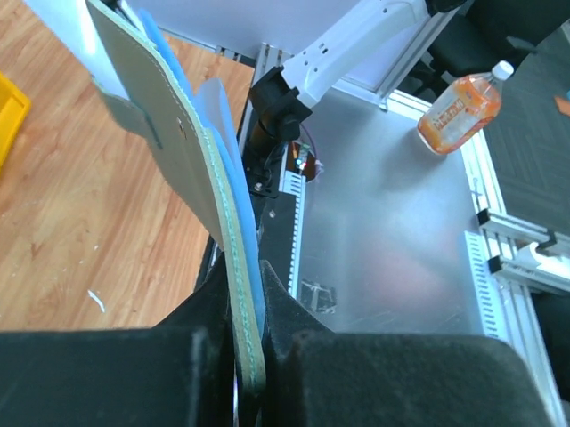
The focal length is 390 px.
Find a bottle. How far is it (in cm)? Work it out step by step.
Position in the image: (460, 111)
Edge pixels: (450, 85), (484, 126)
Apparent span = sqrt((484 - 450)^2 + (126 - 85)^2) = 53 px
Actual span: about 10.5 cm
Distance from the camera = focal length * actual span / apparent span = 390 * 10.5 / 53 = 77.3 cm
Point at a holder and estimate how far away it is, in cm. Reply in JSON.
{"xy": [188, 151], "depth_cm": 12.4}
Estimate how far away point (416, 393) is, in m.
0.031
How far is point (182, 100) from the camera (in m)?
0.113
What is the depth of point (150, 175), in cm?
57.8
